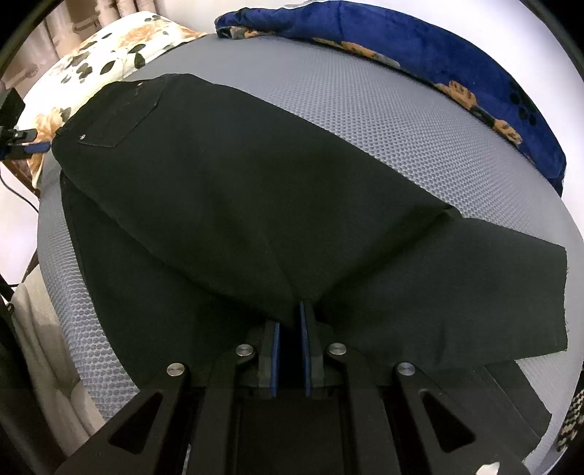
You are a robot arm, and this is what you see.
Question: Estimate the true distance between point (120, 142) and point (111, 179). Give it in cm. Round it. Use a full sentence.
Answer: The segment joining point (120, 142) and point (111, 179) has a length of 5 cm.

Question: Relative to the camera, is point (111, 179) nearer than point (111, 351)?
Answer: Nope

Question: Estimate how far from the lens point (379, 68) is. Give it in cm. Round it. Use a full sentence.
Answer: The estimated depth of point (379, 68) from the camera is 25 cm.

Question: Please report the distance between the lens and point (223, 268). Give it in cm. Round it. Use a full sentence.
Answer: The distance from the camera to point (223, 268) is 11 cm.

